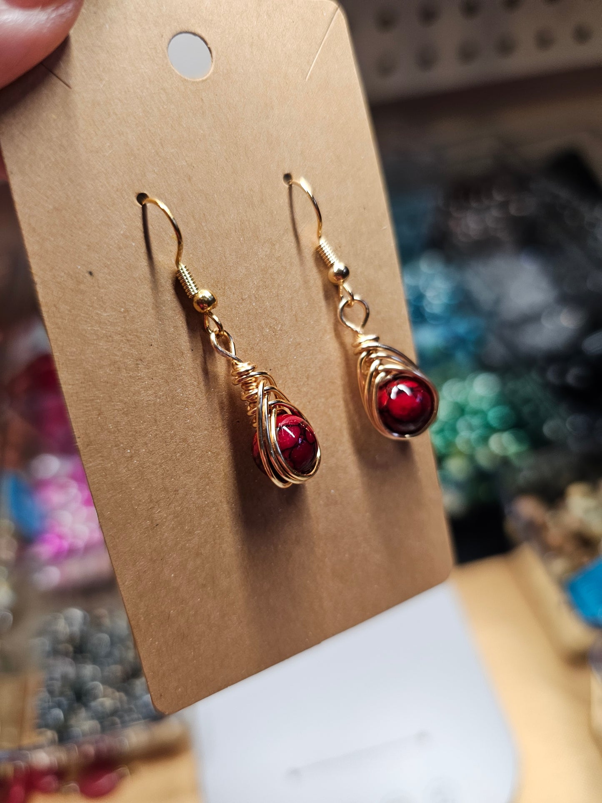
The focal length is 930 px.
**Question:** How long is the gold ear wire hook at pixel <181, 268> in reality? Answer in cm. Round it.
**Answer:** 2 cm

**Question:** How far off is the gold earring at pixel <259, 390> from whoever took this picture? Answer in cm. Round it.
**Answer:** 12 cm

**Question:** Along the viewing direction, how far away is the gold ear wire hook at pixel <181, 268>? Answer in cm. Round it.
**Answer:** 12 cm

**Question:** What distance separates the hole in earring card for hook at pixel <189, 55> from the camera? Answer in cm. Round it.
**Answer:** 13 cm

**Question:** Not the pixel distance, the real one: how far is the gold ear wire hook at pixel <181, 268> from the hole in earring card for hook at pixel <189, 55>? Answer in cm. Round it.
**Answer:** 3 cm

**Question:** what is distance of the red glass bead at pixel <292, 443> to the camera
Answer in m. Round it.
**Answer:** 0.12 m

